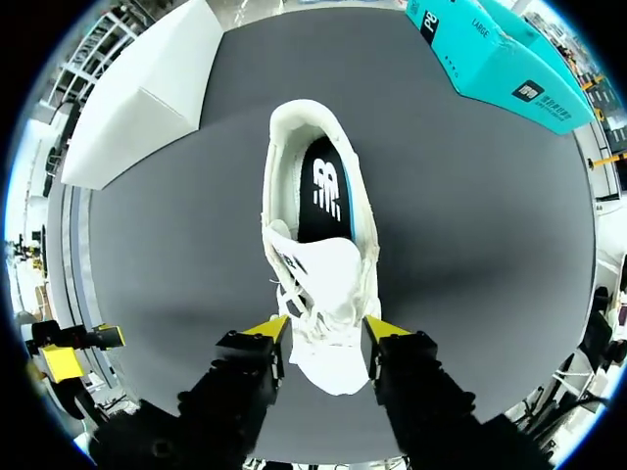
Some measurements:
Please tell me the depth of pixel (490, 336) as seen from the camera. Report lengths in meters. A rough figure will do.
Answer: 0.22
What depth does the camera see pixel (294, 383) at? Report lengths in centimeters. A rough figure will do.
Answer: 24
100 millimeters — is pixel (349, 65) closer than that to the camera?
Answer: No
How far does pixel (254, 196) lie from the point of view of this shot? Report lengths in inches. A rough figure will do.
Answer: 9
